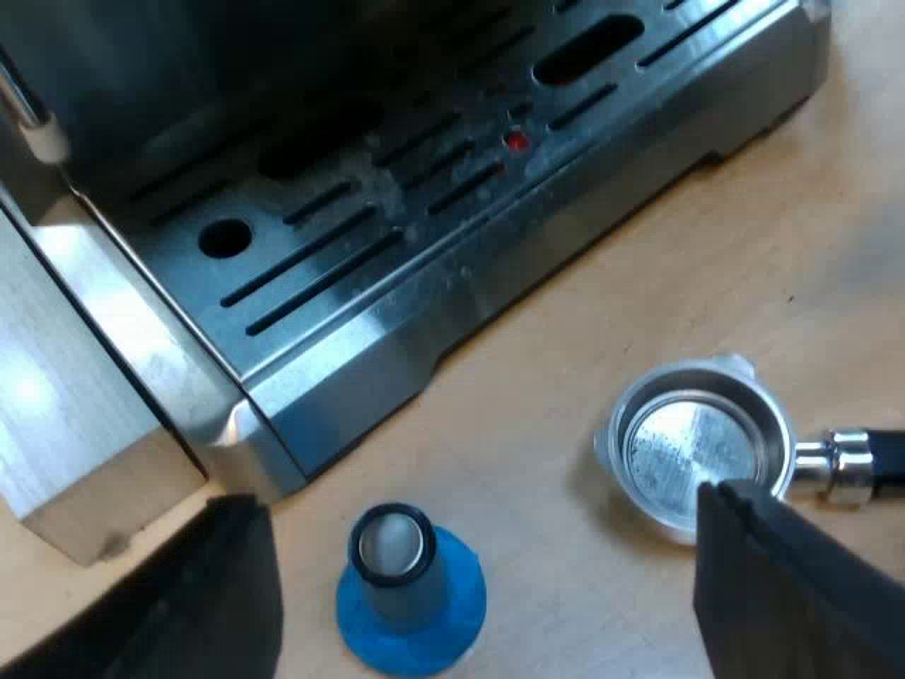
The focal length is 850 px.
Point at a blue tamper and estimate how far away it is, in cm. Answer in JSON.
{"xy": [410, 594], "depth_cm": 24.0}
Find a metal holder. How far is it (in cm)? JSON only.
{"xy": [696, 450], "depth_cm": 30.0}
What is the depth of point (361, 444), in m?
0.329
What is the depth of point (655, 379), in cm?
29.9
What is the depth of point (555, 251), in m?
0.332
